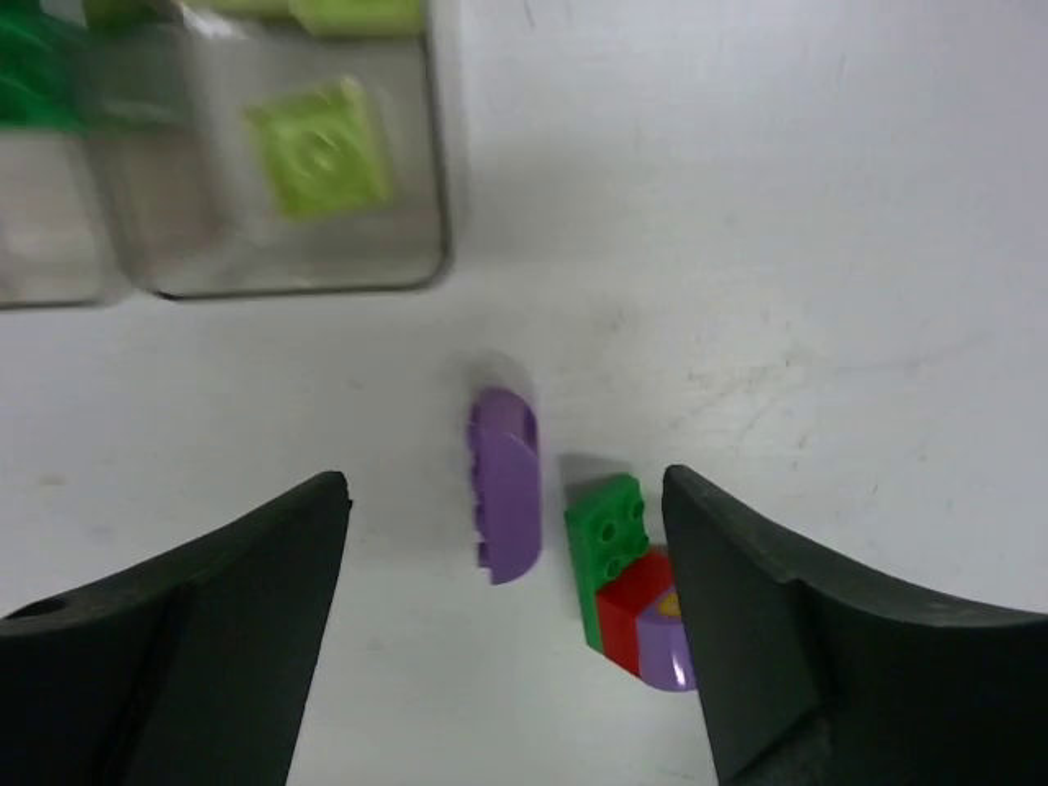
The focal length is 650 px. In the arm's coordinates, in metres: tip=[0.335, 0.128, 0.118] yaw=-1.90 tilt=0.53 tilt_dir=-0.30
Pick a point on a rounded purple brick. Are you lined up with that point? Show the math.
Rounded purple brick: pixel (505, 511)
Where the gripper would land: (517, 367)
Gap right in the picture ~ -0.004 m
Gap up in the picture ~ -0.043 m
Picture right, in the arm's axes = (cos(yaw), sin(yaw)) = (cos(-1.90), sin(-1.90)) = (-0.323, -0.946)
Picture up, in the arm's axes = (-sin(yaw), cos(yaw)) = (0.946, -0.323)
Move = gap right * picture right + gap up * picture up = -0.004 * (-0.323, -0.946) + (-0.043) * (0.946, -0.323) = (-0.039, 0.018) m
Target = tip + move = (0.335, 0.128) + (-0.039, 0.018) = (0.296, 0.146) m
Distance to move = sqrt((-0.039)**2 + 0.018**2) = 0.043 m
Lined up (within 0.02 m)? 0.043 >= 0.02, so no
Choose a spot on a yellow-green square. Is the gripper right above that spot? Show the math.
Yellow-green square: pixel (320, 148)
Where the gripper would land: (517, 367)
Gap right in the picture ~ -0.055 m
Gap up in the picture ~ 0.074 m
Picture right, in the arm's axes = (cos(yaw), sin(yaw)) = (cos(-1.90), sin(-1.90)) = (-0.323, -0.946)
Picture up, in the arm's axes = (-sin(yaw), cos(yaw)) = (0.946, -0.323)
Move = gap right * picture right + gap up * picture up = -0.055 * (-0.323, -0.946) + 0.074 * (0.946, -0.323) = (0.088, 0.028) m
Target = tip + move = (0.335, 0.128) + (0.088, 0.028) = (0.423, 0.156) m
Distance to move = sqrt(0.088**2 + 0.028**2) = 0.092 m
Lined up (within 0.02 m)? 0.092 >= 0.02, so no
